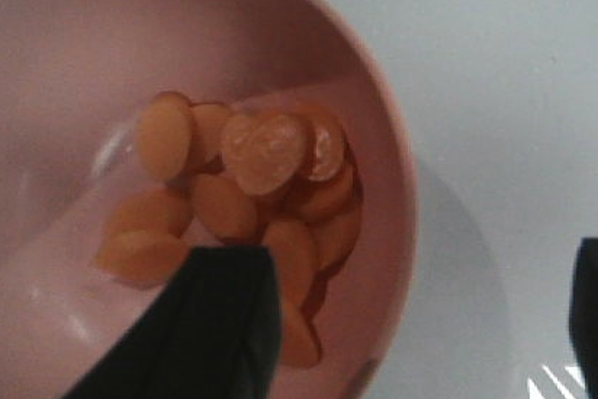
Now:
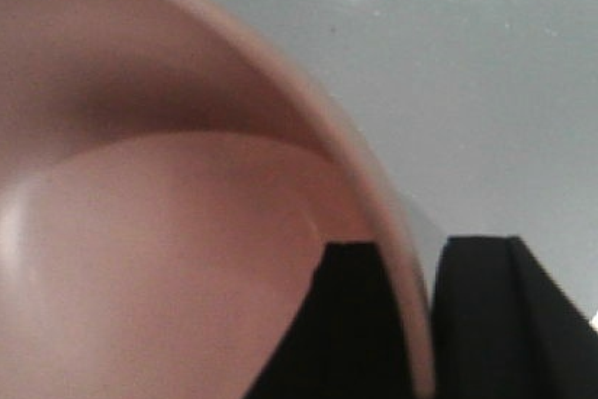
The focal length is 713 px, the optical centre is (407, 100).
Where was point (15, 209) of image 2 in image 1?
out of view
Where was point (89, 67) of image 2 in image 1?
out of view
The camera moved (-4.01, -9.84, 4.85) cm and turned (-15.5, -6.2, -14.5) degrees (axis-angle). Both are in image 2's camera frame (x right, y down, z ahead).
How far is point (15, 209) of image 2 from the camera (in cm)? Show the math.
In image 1: out of view, so can't triangulate
Estimated depth: about 15.2 cm
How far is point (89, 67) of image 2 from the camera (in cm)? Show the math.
In image 1: out of view, so can't triangulate
Estimated depth: about 13.4 cm
